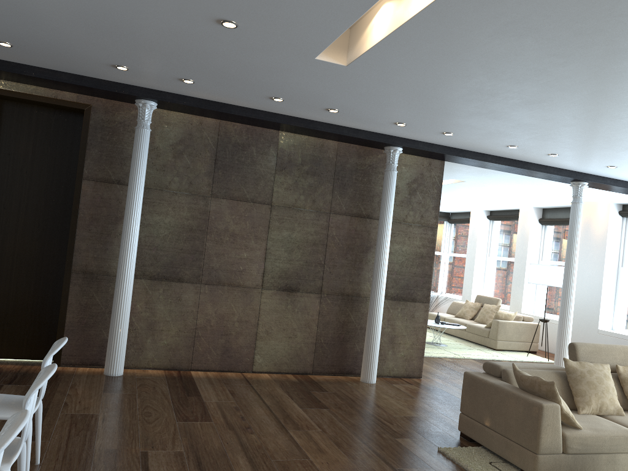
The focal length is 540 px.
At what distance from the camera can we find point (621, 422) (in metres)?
4.56

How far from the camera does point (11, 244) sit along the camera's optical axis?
5811mm

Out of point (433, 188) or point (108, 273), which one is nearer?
point (108, 273)

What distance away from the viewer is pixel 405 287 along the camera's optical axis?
708 centimetres

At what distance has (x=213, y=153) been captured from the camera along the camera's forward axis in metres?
6.26

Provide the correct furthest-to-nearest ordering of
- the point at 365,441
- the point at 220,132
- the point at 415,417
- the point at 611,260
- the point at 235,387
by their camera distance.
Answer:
the point at 611,260
the point at 220,132
the point at 235,387
the point at 415,417
the point at 365,441

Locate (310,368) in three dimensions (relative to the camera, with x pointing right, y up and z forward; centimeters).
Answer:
(-5, -163, 667)

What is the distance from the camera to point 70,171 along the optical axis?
5986 millimetres

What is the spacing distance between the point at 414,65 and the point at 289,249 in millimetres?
3040

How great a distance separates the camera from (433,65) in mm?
4046

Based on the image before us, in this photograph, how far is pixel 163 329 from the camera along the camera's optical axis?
6.10m

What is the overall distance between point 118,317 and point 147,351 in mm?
617

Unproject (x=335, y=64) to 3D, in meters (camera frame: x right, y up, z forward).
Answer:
(0.17, 1.34, 4.27)

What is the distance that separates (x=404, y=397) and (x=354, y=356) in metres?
0.95

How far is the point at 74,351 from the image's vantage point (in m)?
5.80

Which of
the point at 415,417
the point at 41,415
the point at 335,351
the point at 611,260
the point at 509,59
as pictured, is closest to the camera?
the point at 41,415

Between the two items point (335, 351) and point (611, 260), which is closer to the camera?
point (335, 351)

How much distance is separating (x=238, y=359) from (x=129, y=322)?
1.31m

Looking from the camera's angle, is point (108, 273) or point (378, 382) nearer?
point (108, 273)

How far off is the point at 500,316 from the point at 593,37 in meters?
7.85

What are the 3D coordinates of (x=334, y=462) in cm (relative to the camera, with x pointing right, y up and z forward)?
(15, -167, 400)

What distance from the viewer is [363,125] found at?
617 cm

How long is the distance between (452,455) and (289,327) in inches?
106
